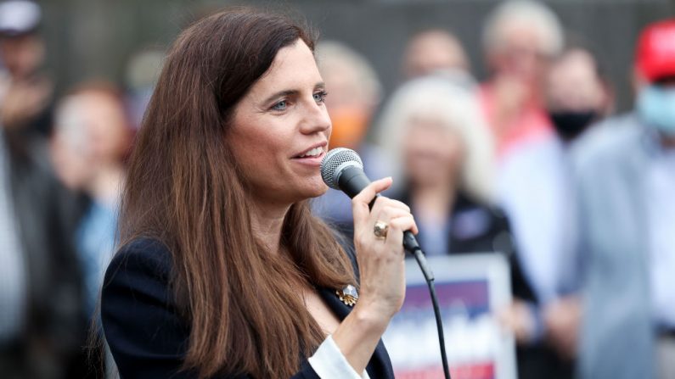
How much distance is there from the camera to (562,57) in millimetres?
15867

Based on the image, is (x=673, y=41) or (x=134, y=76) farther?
(x=134, y=76)

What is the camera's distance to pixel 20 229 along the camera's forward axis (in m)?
13.9

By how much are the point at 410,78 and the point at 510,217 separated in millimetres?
2931

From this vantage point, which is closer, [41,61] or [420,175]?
[420,175]

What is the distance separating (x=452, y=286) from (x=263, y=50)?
19.8 feet

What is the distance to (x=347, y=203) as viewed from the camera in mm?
11094

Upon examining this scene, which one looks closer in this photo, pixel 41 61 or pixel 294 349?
pixel 294 349

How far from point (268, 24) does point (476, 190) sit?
7109 mm

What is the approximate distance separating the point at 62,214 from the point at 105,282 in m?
8.84

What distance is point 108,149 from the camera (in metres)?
14.4

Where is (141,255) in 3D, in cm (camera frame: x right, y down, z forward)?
(-45, 15, 536)

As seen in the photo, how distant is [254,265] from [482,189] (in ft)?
24.3

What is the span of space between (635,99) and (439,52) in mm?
2303

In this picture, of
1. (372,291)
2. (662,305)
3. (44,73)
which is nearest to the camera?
(372,291)

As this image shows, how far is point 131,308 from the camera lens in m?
5.29

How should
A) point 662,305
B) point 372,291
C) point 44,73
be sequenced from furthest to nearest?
point 44,73 → point 662,305 → point 372,291

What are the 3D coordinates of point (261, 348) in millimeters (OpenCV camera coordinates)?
(-173, 359, 5262)

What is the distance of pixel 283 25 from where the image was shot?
5.76m

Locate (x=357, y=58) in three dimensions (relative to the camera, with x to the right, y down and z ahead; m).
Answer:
(0.13, -0.90, 15.96)

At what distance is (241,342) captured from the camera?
5.21m

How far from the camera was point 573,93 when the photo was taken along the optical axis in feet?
52.1

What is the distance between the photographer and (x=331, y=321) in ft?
19.4
